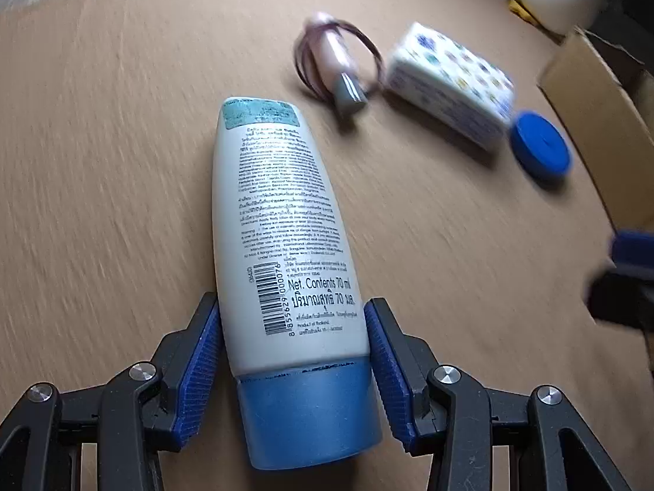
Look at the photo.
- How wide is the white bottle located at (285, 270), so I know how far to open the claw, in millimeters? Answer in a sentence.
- The width across the white bottle located at (285, 270) works out to 43mm.
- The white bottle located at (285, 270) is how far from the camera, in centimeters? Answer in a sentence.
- The distance from the camera to the white bottle located at (285, 270) is 10.5cm.
